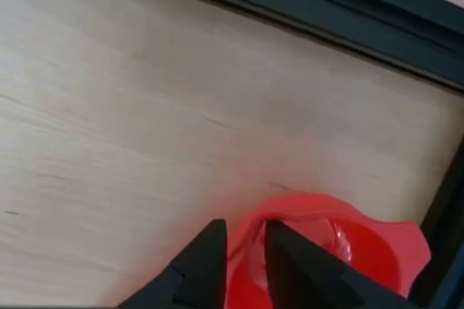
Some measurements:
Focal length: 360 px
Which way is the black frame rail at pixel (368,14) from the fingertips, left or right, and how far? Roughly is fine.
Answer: right: 4 centimetres
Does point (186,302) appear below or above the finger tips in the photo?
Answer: below
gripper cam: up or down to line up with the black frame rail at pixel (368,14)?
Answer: up
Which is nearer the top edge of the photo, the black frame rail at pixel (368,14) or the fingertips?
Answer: the black frame rail at pixel (368,14)
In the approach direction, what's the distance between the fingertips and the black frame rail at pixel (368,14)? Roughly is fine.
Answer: 2 centimetres
